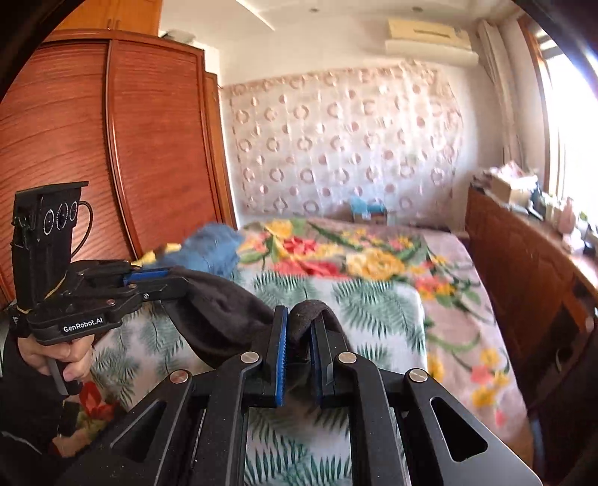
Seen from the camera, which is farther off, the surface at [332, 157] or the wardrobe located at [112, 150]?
The surface at [332, 157].

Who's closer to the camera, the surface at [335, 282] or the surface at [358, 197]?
The surface at [335, 282].

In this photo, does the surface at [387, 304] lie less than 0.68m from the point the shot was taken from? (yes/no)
Yes.

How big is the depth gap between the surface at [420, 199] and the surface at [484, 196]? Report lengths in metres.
0.55m.

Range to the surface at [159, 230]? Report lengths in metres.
1.05m.

